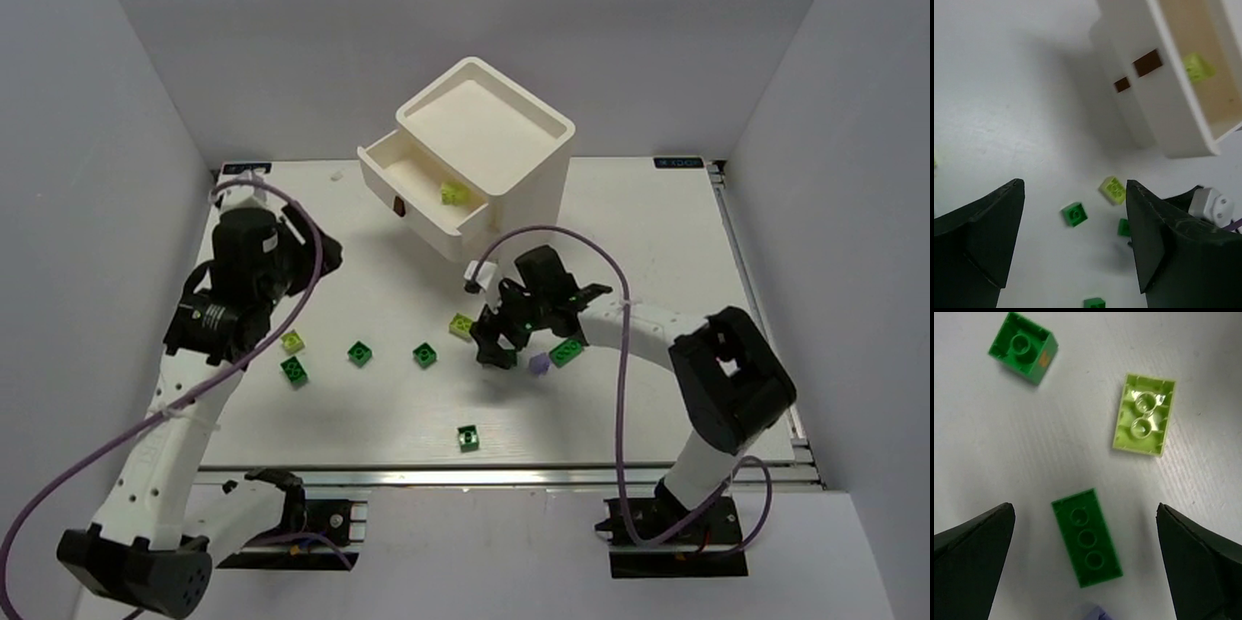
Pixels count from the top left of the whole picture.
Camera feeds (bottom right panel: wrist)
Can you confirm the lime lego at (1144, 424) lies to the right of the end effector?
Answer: Yes.
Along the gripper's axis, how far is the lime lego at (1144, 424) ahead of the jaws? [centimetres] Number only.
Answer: 5.4
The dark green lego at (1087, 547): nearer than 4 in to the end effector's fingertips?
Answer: Yes.
